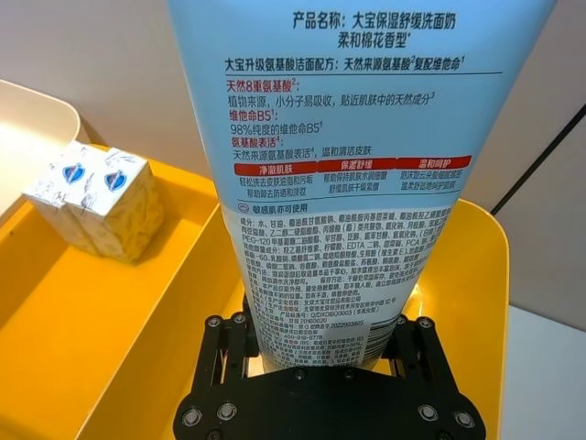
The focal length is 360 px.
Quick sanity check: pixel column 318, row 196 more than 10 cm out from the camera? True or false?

False.

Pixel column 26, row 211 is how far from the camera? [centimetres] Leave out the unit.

30

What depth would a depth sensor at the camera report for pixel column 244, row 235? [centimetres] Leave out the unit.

9

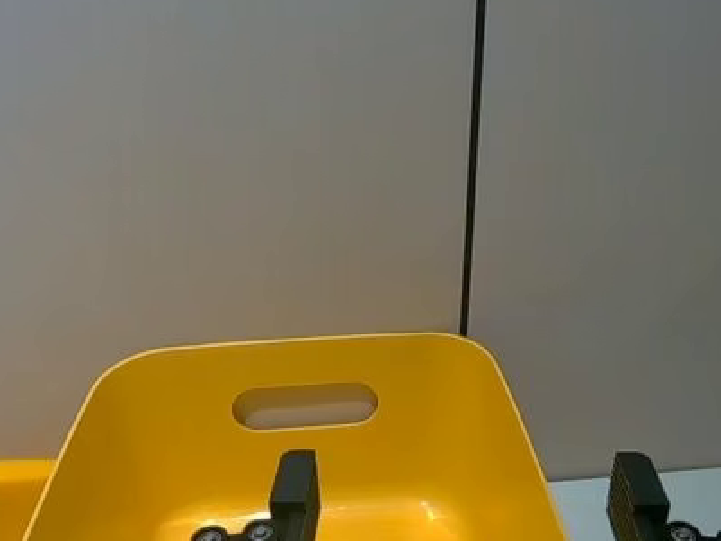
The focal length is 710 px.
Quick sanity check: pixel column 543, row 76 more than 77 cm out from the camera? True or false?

False.

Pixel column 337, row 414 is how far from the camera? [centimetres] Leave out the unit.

40

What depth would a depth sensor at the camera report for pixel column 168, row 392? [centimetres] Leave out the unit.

38

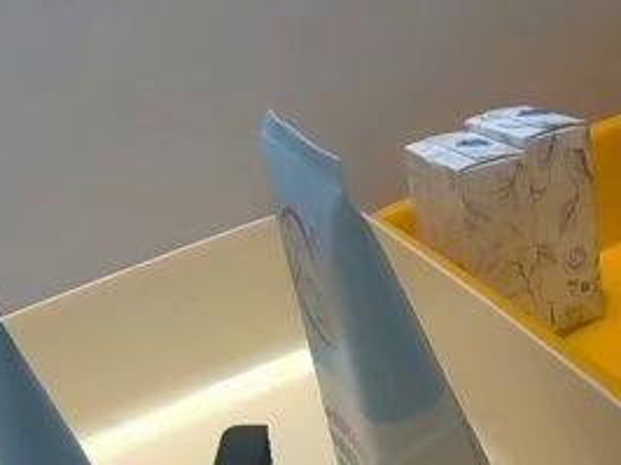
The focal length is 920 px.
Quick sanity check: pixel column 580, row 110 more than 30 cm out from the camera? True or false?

True.

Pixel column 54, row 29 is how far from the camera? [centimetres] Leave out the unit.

44

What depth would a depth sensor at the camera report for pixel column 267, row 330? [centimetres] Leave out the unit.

49

